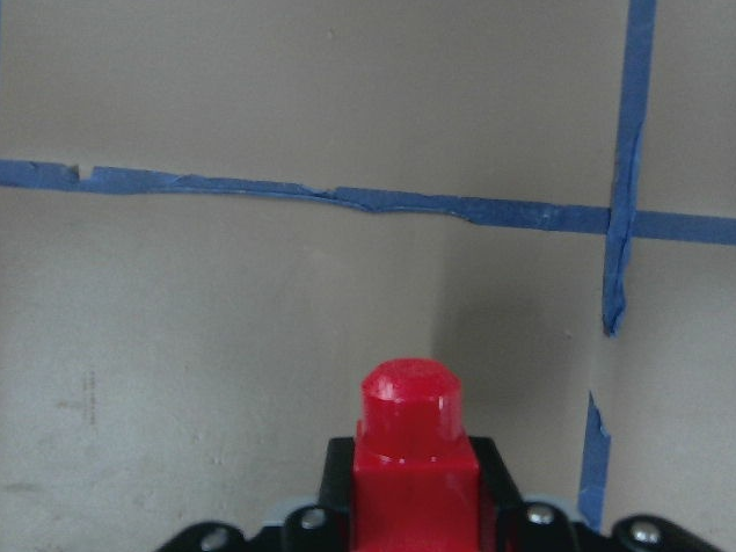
quick check: pixel (45, 498) or pixel (414, 378) closer to cam?
Pixel (414, 378).
